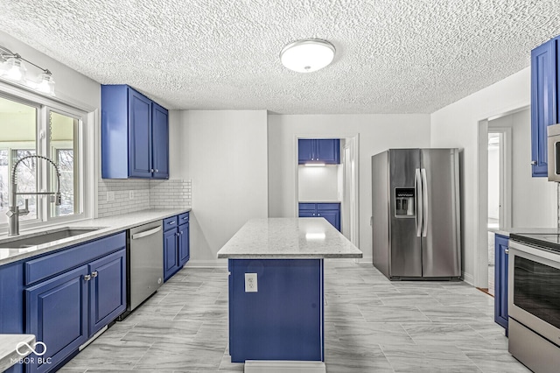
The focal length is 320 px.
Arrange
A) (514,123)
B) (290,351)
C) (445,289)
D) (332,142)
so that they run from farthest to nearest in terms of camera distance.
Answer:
(332,142) → (514,123) → (445,289) → (290,351)

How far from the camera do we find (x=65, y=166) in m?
3.06

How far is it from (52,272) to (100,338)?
913 millimetres

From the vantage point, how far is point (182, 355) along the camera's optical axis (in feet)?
7.50

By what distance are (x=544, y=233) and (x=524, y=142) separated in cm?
296

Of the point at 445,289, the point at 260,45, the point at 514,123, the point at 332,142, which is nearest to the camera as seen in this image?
the point at 260,45

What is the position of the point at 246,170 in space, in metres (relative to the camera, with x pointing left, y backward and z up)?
(0.50, -4.66, 0.24)

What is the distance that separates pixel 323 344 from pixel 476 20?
2.31 metres

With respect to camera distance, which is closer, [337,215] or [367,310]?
[367,310]

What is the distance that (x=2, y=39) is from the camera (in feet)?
7.22

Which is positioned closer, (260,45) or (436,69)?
(260,45)

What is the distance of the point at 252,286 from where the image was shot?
1.98m

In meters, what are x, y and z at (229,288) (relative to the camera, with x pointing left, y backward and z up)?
(0.32, -2.01, -0.65)

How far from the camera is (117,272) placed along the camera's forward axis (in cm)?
270

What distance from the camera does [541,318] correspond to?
1945mm

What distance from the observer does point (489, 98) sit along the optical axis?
349 centimetres

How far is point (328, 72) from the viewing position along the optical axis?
3.08m

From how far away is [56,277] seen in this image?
1987 millimetres

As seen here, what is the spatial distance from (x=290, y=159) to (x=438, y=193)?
83.1 inches

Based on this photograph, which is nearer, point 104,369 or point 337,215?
point 104,369

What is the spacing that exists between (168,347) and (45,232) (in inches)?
51.7

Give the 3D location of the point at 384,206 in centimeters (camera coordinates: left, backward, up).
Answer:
(-137, -412, -26)

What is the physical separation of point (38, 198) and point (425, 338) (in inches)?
133
